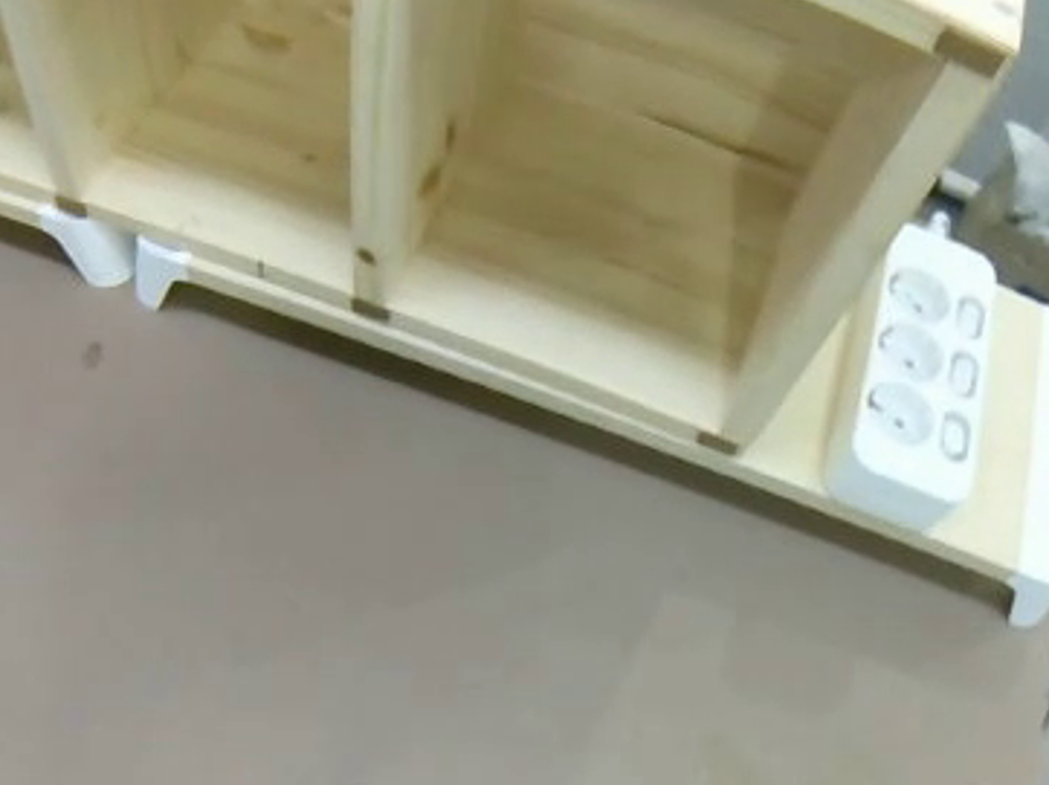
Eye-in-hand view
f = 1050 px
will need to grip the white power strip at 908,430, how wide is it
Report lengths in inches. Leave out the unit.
3.1
